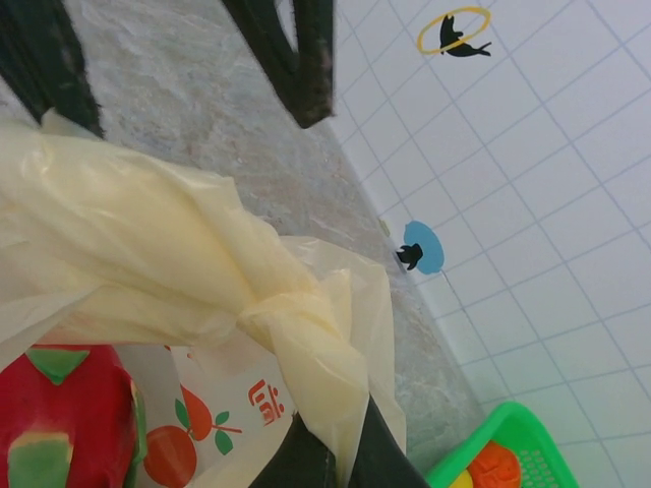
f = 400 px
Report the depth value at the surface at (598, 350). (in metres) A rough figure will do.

approx. 0.49 m

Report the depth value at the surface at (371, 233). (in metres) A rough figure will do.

approx. 0.61 m

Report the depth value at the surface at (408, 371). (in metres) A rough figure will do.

approx. 0.51 m

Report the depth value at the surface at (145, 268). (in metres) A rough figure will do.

approx. 0.07 m

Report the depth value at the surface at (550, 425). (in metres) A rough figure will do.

approx. 0.53 m

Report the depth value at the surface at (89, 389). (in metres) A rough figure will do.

approx. 0.18 m

